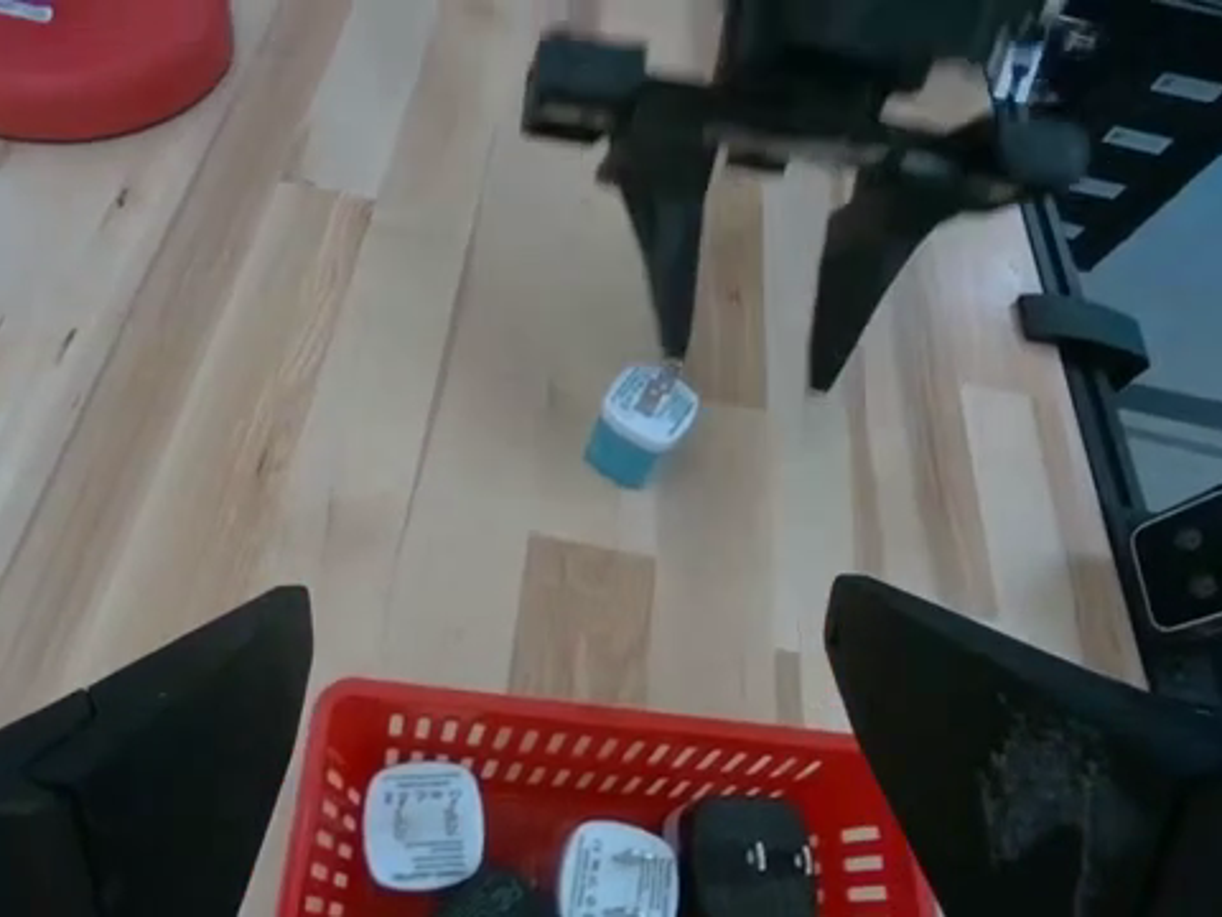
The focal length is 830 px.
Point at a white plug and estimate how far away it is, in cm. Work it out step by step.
Pixel: (423, 803)
Endpoints: (365, 826), (484, 826)
Span in the image = 484 - 365 = 119 px
True span ≈ 3.0 cm
Depth = focal length · true span / span in the image = 830 · 3.0 / 119 = 20.9 cm
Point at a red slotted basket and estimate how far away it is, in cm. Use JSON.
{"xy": [576, 762], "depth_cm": 22.4}
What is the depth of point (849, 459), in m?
0.33
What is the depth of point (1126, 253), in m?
1.80
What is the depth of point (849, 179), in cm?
42.0
